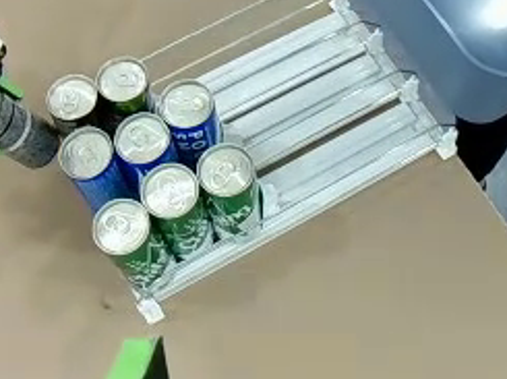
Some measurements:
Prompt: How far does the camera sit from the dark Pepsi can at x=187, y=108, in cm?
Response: 67.5 cm.

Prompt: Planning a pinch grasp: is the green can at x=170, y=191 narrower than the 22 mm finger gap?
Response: Nope.

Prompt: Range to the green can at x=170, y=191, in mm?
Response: 638 mm.

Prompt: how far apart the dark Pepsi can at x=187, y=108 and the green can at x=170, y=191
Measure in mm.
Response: 83 mm.

